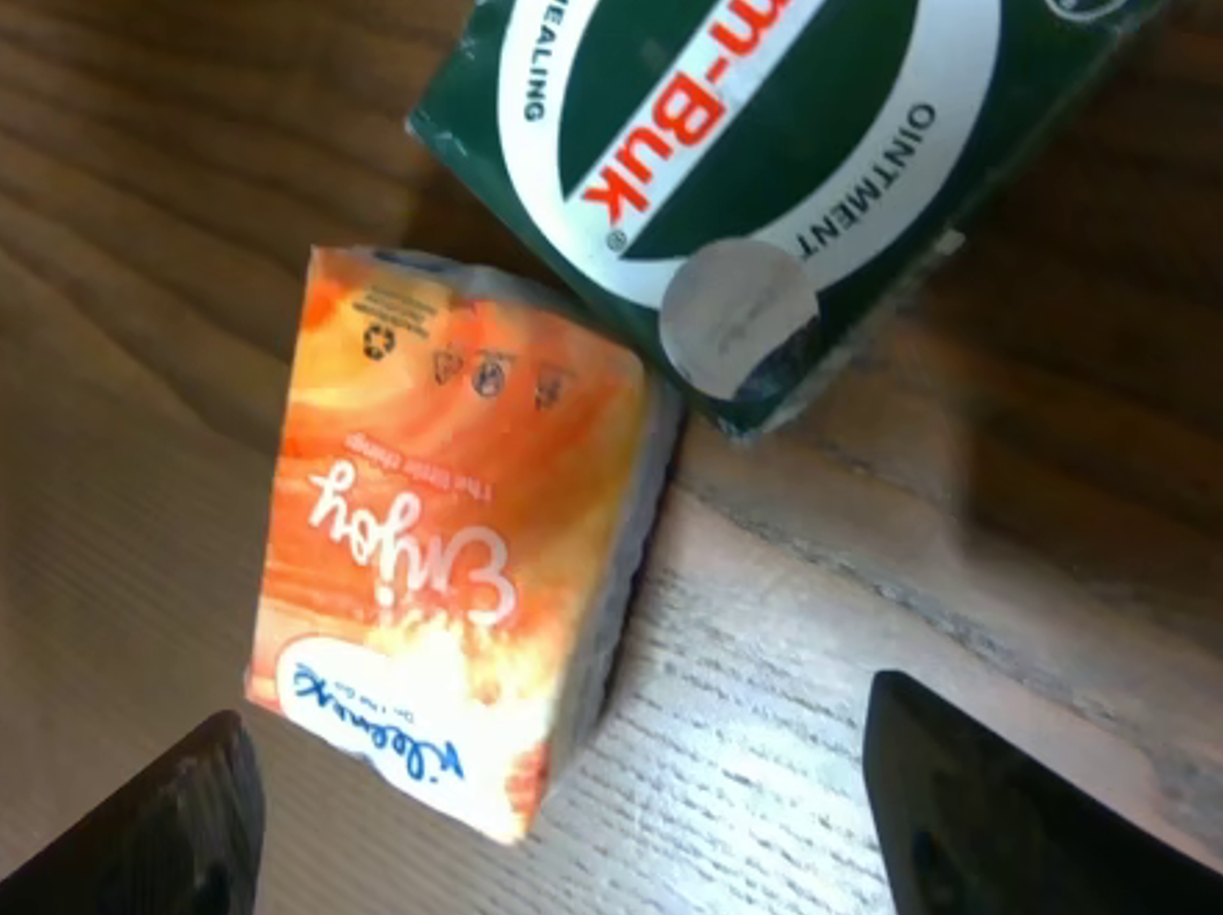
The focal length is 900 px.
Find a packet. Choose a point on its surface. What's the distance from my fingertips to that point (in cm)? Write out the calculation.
Where the fingertips would meet: pixel (530, 770), depth: about 9.5 cm
Packet: pixel (481, 425), depth: about 10.8 cm
Ahead = object depth - fingertip depth = 10.8 - 9.5 = 1.3 cm
Right of the fingertips: about -0.6 cm
Down from the fingertips: about -3.7 cm
Distance = sqrt(ahead^2 + right^2 + down^2) = sqrt(1.3^2 + (-0.6)^2 + (-3.7)^2) = 4.0 cm
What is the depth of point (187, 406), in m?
0.179
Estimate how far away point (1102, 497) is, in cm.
10.5
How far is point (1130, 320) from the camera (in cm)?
10.1
